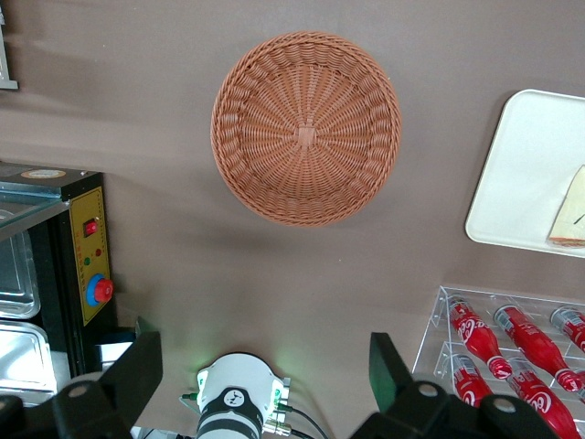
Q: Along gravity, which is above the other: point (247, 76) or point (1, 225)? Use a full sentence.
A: Of point (247, 76) and point (1, 225), point (1, 225) is higher.
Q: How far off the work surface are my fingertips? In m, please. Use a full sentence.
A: To bring its tips level with the work surface, the hand must descend 0.482 metres.
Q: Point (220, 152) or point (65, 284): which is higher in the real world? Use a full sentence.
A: The one that's higher is point (65, 284).
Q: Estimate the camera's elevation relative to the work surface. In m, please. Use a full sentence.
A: The lens's height over the work surface is 0.618 metres.
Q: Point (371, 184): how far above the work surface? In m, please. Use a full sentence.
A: Measured up from the work surface, point (371, 184) is at 0.050 metres.
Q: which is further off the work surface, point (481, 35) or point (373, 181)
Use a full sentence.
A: The one that's higher is point (373, 181).
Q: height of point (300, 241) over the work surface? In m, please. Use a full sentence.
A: Point (300, 241) is 0.000 metres above the work surface.
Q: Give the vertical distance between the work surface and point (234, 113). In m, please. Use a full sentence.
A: Point (234, 113) is 0.029 metres above the work surface.
